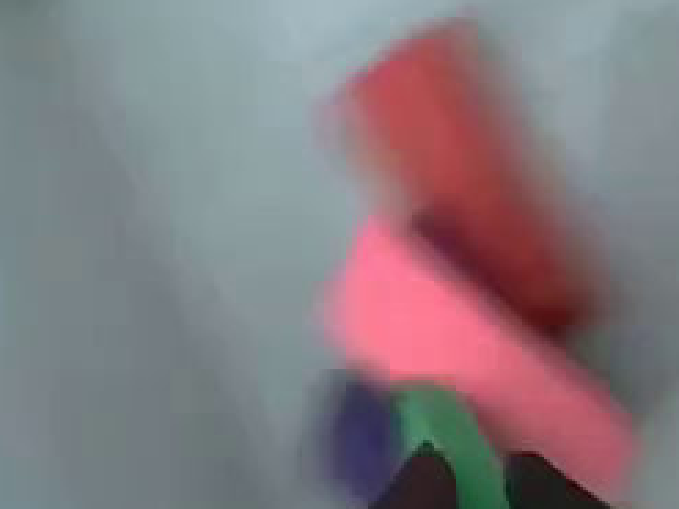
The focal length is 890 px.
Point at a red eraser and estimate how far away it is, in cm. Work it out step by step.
Pixel: (430, 119)
Edge pixels: (396, 47), (521, 316)
Size in the image = √((521 - 396)² + (316 - 47)²) = 297 px
Physical size ≈ 4.4 cm
Distance = focal length × physical size / size in the image = 890 × 4.4 / 297 = 13.2 cm
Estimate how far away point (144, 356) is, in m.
0.162
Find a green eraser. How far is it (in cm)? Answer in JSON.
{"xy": [435, 414], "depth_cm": 11.4}
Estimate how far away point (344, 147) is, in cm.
14.9
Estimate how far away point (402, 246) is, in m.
0.125
